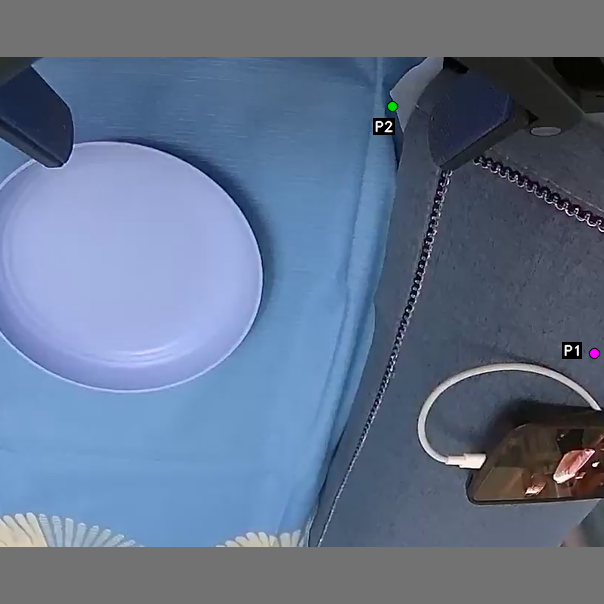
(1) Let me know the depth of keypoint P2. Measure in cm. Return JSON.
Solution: {"value_cm": 32.0}
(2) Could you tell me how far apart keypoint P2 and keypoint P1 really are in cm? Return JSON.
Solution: {"value_cm": 18.8}
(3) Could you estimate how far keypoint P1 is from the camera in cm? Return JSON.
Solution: {"value_cm": 27.1}
